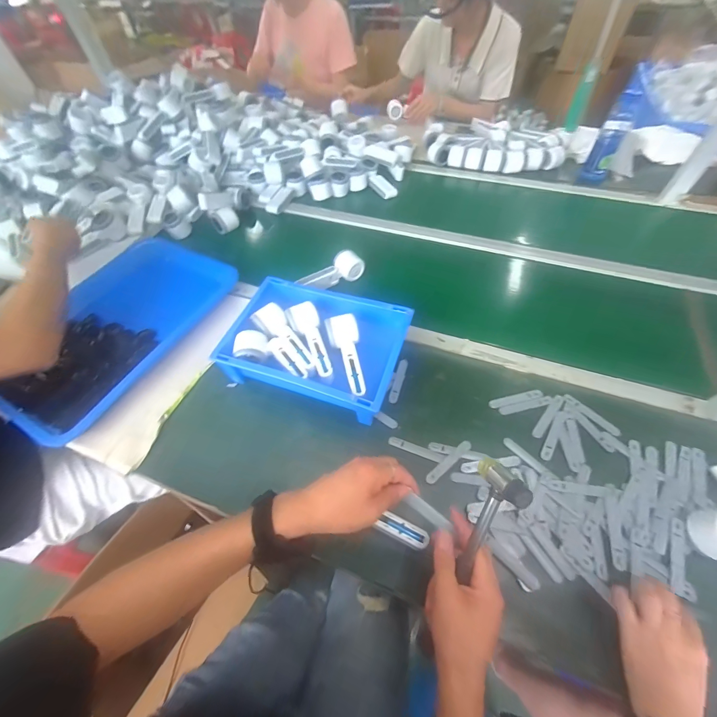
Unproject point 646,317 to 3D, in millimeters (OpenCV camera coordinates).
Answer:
(744, -106, 826)

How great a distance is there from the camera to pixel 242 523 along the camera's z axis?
34.1 cm

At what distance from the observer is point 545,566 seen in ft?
1.41

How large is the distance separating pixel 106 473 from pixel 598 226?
1.57m

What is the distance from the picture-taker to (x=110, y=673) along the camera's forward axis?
71.4 cm

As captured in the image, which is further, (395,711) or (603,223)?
(603,223)

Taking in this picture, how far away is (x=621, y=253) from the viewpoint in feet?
3.49

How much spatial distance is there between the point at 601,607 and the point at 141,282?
1131 mm

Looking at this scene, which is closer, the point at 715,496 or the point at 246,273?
the point at 715,496

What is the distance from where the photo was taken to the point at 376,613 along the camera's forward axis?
0.49 meters

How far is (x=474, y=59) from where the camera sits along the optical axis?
1.25 m

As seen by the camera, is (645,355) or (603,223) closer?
(645,355)

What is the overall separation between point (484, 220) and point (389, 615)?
3.777ft

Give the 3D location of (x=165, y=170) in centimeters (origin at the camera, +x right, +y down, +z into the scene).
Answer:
(-55.1, -53.7, 91.6)

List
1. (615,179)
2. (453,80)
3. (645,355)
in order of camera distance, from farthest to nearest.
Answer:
1. (453,80)
2. (615,179)
3. (645,355)

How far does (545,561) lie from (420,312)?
538 mm

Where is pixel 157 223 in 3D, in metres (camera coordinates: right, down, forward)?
(-0.554, -0.372, 0.880)

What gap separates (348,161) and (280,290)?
58.9cm

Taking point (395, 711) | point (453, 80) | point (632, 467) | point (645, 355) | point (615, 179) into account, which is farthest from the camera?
point (453, 80)

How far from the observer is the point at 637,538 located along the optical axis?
436 mm

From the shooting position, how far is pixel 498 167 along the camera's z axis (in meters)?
1.02

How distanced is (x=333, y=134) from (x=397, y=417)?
947 mm

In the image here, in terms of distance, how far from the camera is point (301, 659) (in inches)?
19.23
